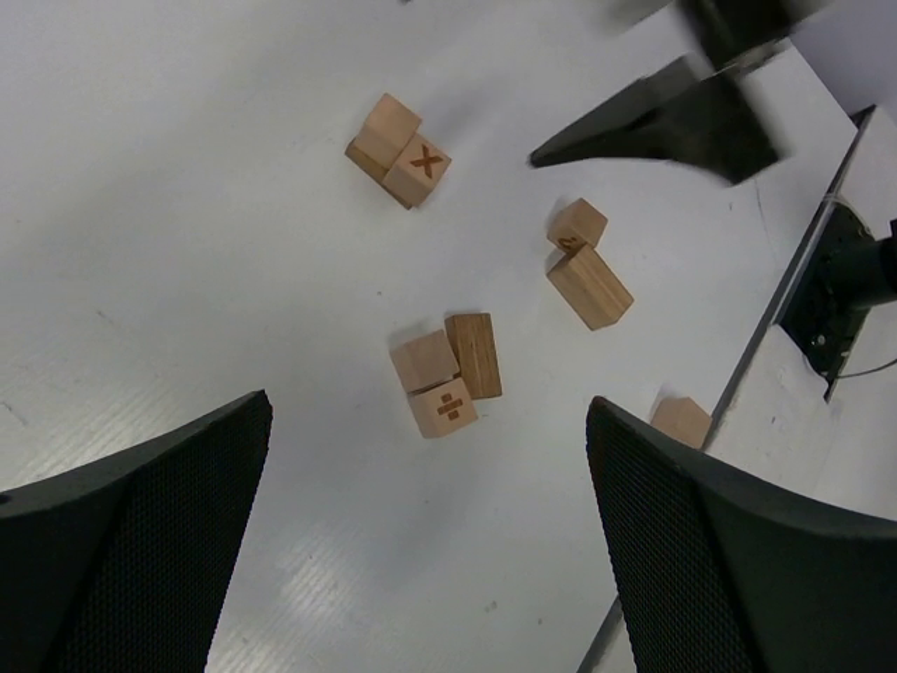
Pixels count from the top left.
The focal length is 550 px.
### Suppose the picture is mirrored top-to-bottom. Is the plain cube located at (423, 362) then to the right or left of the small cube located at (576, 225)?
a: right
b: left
b

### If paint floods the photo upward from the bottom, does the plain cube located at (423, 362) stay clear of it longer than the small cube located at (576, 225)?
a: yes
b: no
b

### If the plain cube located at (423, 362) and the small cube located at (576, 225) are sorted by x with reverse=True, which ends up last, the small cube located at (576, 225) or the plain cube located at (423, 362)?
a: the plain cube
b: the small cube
a

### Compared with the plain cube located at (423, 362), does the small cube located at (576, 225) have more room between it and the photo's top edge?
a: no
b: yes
a

